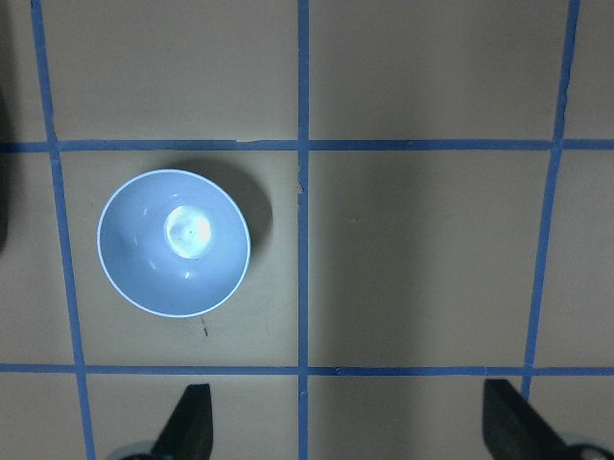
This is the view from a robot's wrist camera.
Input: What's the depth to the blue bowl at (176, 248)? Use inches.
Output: 17.6 inches
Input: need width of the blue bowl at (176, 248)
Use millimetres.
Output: 134 millimetres
